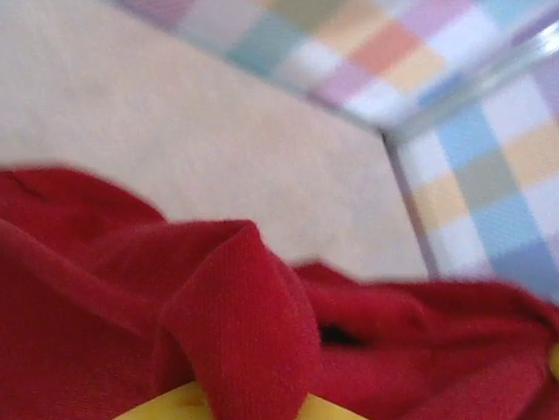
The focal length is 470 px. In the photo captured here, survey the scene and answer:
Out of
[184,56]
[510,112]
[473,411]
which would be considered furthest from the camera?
[510,112]

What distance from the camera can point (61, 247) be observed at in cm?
31.5

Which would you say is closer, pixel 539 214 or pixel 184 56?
pixel 184 56

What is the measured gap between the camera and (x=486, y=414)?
7.98 inches

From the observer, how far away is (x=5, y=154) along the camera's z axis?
1.157 feet

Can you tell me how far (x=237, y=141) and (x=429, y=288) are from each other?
0.359 meters

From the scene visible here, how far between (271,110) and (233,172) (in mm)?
161

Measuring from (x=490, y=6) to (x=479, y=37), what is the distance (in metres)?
0.064

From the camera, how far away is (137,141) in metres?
0.462

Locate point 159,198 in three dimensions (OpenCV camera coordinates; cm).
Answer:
(-11.8, -1.1, 44.8)

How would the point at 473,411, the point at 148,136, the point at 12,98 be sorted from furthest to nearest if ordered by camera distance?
the point at 148,136 → the point at 12,98 → the point at 473,411

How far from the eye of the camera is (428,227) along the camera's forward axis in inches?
35.72

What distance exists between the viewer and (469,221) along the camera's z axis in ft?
2.815

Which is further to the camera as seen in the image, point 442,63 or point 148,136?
point 442,63

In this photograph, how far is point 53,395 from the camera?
0.255 m

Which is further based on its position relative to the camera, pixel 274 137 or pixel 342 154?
pixel 342 154

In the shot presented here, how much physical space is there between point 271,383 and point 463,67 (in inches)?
34.55

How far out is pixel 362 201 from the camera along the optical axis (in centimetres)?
74.6

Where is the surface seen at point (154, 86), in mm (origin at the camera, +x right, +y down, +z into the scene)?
(-140, -138, 516)

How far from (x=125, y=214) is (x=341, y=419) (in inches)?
13.54

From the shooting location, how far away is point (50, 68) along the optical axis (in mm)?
422

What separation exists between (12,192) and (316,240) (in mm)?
373

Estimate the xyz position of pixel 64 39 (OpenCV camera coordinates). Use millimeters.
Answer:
(-213, -169, 450)
